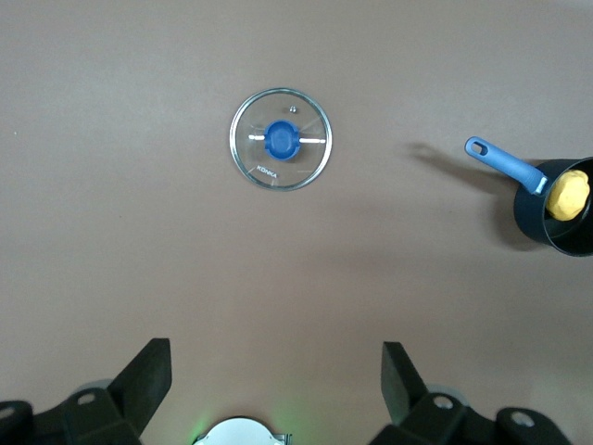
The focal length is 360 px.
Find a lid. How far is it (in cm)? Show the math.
Position in the image: (281, 132)
Edge pixels: (280, 88), (280, 190)
Size in the image = 190 - 88 = 102 px
Real size ≈ 17.2 cm
Depth = focal length * real size / size in the image = 360 * 17.2 / 102 = 60.7 cm
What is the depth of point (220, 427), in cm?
70.3
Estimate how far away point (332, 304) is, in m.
0.69
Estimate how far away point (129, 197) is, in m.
0.62
